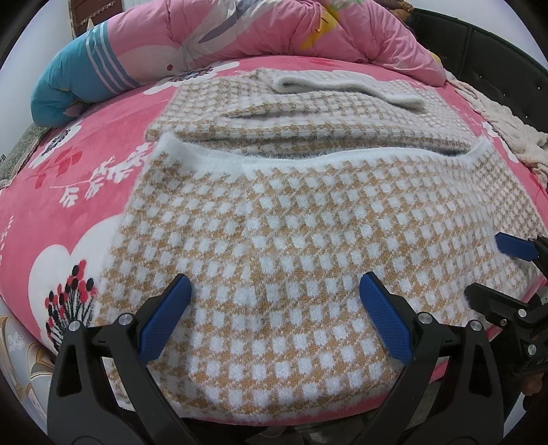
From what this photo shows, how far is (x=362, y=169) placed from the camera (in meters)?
0.135

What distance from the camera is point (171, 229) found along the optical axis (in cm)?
12.2

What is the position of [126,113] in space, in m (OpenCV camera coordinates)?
(-0.296, -0.208, 0.301)

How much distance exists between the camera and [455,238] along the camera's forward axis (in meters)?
0.101

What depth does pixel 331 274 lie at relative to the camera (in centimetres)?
10.6

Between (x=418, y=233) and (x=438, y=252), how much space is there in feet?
0.061

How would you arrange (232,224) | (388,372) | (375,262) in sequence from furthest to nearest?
(232,224), (375,262), (388,372)

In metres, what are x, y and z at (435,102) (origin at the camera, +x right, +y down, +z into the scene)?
(0.269, -0.194, 0.237)

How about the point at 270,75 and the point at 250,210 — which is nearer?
the point at 250,210

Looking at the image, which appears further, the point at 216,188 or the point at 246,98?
the point at 246,98

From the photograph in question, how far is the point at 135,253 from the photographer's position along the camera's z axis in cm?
10.4

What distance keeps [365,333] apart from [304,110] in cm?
18.9

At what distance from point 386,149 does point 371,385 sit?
0.157 metres

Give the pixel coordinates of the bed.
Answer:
(69,212)

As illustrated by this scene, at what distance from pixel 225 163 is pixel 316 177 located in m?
0.068

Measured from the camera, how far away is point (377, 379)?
6.8cm

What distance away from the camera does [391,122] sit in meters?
0.162

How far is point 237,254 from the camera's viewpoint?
11.3cm
